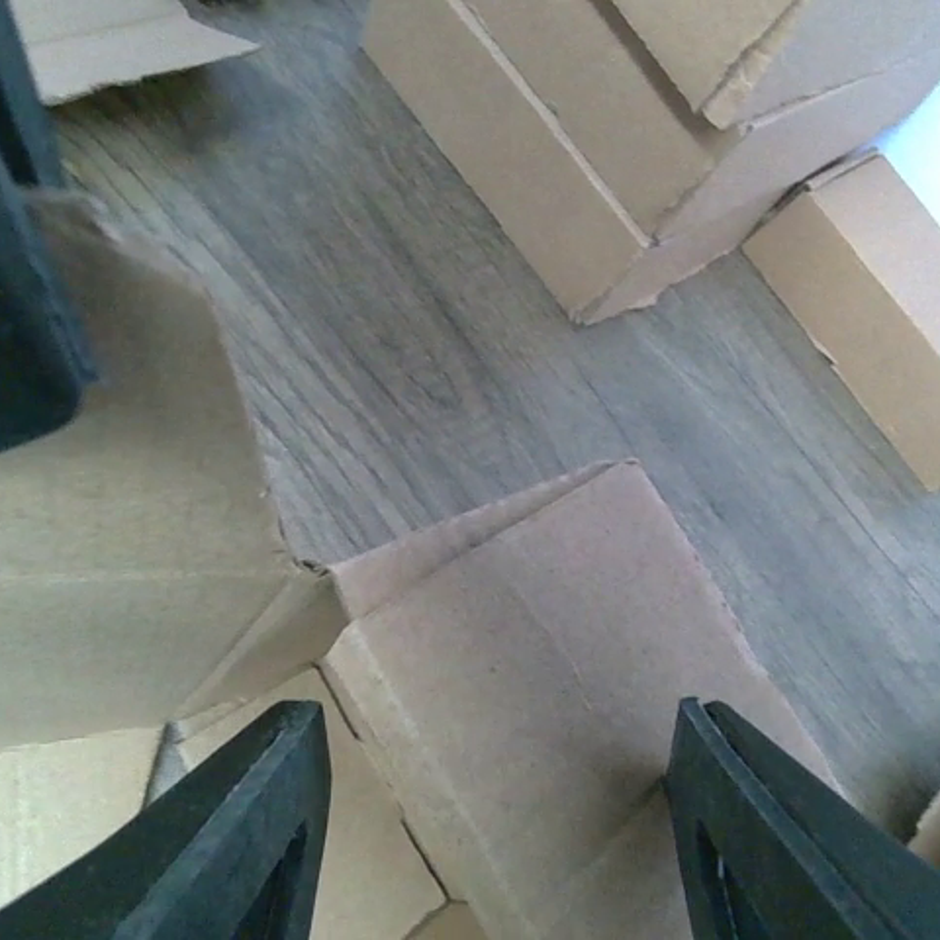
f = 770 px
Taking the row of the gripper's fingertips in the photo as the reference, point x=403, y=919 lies below it.
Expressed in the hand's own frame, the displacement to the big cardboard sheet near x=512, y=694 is 0.1 cm right, 1.0 cm up and 0.1 cm back.
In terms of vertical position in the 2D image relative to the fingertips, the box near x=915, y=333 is further up.
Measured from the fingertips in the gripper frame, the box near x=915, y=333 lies 22.0 cm right, 3.3 cm down and 32.5 cm forward.
